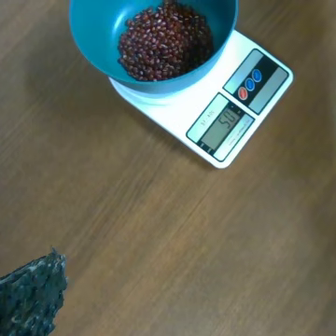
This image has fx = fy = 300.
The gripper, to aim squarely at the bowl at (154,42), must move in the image up.
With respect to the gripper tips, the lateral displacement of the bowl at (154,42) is six centimetres left.
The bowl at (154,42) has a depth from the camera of thirty-five centimetres.
